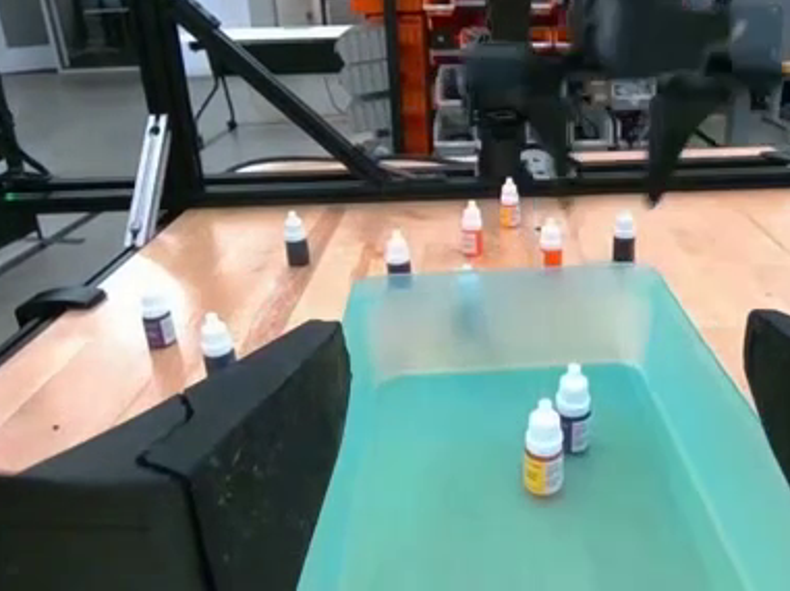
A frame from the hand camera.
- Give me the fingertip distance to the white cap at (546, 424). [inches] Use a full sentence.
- The white cap at (546, 424) lies roughly 8.7 inches from the fingertips.
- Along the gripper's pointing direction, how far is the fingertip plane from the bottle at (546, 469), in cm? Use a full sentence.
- Moving straight along its axis, the tool tip reaches the level of the bottle at (546, 469) after 16.1 centimetres.
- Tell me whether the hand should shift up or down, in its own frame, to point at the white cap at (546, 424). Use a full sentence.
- In the gripper's frame, the vertical direction toward the white cap at (546, 424) is down.
